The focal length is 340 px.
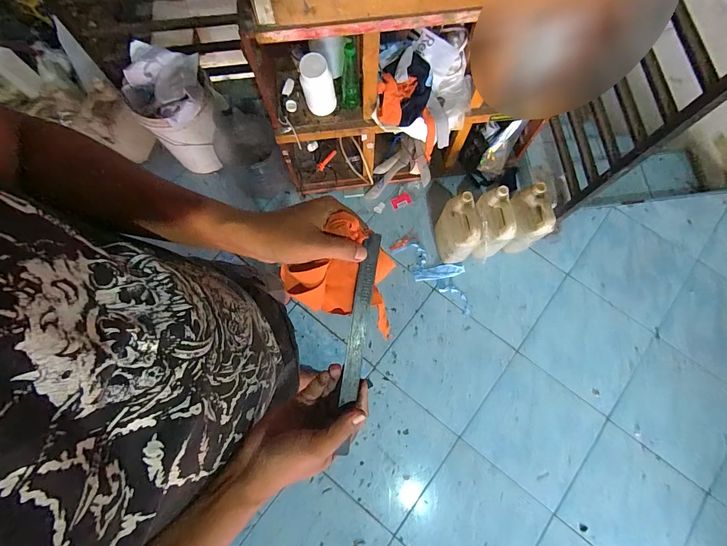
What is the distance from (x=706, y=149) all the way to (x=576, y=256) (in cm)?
90.7

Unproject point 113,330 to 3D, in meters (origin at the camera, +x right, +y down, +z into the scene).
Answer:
(-0.170, 0.039, 0.234)

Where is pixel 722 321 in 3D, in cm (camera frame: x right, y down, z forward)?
(142.9, 19.4, 137.1)

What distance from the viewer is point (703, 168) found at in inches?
64.62

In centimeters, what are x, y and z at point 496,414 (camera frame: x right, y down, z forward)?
(50.0, 53.2, 129.3)

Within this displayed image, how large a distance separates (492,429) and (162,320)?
1.310 m

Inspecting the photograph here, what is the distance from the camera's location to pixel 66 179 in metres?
0.292

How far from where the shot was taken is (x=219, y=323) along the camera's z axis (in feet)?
1.041

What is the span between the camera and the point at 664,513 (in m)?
1.206

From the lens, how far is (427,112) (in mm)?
1120

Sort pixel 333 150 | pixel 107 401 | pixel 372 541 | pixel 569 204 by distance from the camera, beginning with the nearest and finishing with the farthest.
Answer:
pixel 107 401
pixel 372 541
pixel 569 204
pixel 333 150

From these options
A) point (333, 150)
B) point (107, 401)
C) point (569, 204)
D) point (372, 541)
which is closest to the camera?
point (107, 401)

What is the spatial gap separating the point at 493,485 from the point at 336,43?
1569 millimetres

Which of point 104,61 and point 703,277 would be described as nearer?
point 104,61

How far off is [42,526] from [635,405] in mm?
1673

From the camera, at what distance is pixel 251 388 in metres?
0.342

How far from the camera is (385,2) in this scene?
0.753m

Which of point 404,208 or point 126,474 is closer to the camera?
point 126,474

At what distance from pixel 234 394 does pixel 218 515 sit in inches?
4.24

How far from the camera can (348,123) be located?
1.135m

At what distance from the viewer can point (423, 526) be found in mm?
1188

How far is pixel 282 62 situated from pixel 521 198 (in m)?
0.990
